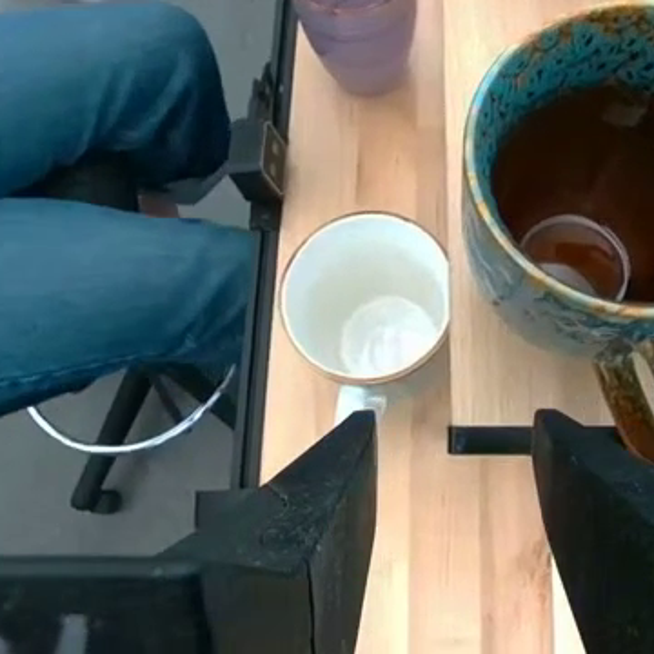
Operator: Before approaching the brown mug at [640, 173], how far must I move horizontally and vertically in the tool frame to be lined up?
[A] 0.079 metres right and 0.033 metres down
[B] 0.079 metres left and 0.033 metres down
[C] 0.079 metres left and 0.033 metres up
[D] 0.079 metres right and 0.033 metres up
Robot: [D]
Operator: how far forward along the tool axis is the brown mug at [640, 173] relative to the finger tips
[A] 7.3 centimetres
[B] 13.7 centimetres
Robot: [B]
